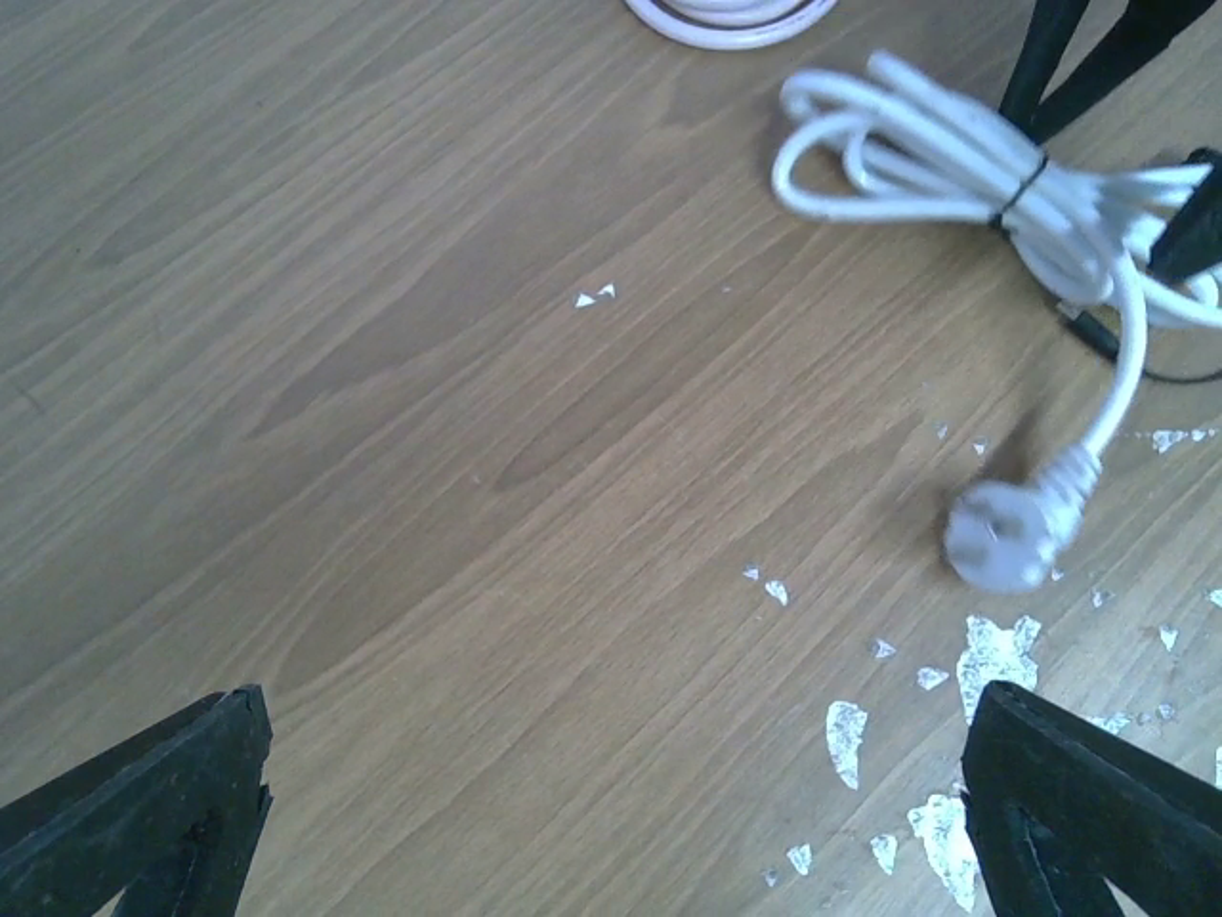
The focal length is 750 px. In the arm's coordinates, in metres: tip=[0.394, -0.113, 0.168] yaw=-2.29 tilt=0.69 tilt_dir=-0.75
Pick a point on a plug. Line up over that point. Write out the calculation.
Plug: pixel (1007, 530)
Where the gripper would land: (601, 684)
Offset right in the picture ≈ 0.130 m
Offset up in the picture ≈ 0.047 m
Picture right, in the arm's axes = (cos(yaw), sin(yaw)) = (cos(-2.29), sin(-2.29)) = (-0.659, -0.752)
Picture up, in the arm's axes = (-sin(yaw), cos(yaw)) = (0.752, -0.659)
Move = offset right × picture right + offset up × picture up = 0.130 × (-0.659, -0.752) + 0.047 × (0.752, -0.659) = (-0.050, -0.129) m
New position = tip + move = (0.394, -0.113) + (-0.050, -0.129) = (0.344, -0.242) m
Distance to move = √((-0.050)² + (-0.129)²) = 0.138 m
Lined up to begin with (within 0.02 m)? 0.138 ≥ 0.02, so no
